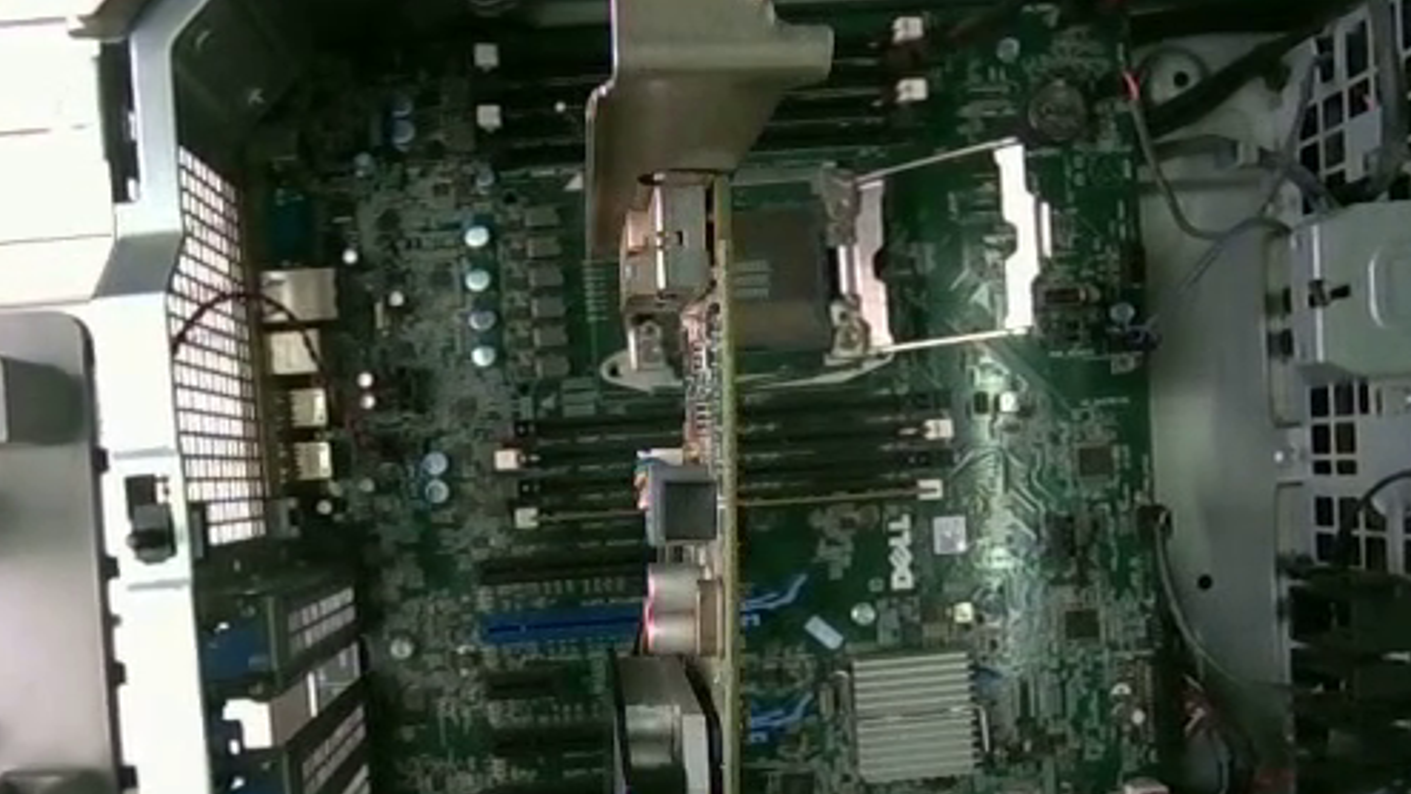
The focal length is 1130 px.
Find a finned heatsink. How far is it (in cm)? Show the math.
Pixel: (912, 715)
Endpoints: (910, 656), (918, 781)
Apparent span = sqrt((918 - 910)^2 + (781 - 656)^2) = 125 px
Actual span: about 4.5 cm
Depth = focal length * actual span / apparent span = 1130 * 4.5 / 125 = 40.7 cm
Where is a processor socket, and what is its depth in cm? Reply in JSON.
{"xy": [846, 258], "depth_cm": 38.9}
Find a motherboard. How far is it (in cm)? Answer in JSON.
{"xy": [955, 538], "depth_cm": 40.0}
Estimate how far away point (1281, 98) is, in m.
0.412
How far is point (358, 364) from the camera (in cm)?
39.2
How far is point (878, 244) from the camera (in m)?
0.384
